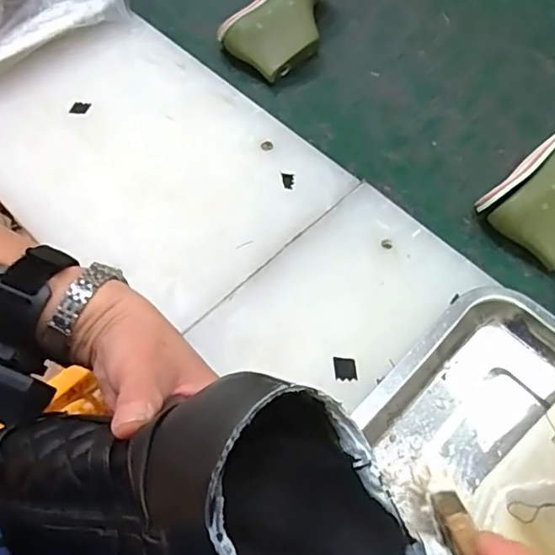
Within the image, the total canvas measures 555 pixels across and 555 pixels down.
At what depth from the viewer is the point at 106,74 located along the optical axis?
0.547 m

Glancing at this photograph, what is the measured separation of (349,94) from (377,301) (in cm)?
28.2

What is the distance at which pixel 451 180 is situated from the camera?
0.550 metres

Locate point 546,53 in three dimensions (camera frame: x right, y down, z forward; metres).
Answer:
(0.316, -0.263, 0.625)

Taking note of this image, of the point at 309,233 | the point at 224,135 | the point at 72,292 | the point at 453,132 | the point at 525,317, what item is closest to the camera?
the point at 72,292

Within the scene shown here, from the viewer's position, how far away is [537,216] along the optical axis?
19.03 inches

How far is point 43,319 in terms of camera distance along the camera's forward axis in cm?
29.3

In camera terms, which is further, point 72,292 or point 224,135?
point 224,135

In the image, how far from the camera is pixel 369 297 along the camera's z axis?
1.429ft

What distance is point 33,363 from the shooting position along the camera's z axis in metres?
0.314

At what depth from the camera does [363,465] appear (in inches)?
8.87

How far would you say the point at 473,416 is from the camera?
390mm

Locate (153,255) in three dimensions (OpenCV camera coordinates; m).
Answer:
(-0.103, -0.018, 0.450)

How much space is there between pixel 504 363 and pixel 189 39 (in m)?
0.491

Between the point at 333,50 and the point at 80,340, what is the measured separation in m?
0.487

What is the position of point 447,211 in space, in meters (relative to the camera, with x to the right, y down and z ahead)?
(0.168, -0.065, 0.531)

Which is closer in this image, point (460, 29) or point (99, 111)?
point (99, 111)

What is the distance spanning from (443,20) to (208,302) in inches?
18.26

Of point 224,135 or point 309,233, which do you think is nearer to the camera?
point 309,233

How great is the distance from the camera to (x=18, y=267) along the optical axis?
293 millimetres

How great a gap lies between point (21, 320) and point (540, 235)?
0.424 m

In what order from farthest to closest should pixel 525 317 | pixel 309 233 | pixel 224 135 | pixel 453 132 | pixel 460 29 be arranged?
pixel 460 29 > pixel 453 132 > pixel 224 135 > pixel 309 233 > pixel 525 317

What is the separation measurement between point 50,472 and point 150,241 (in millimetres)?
249
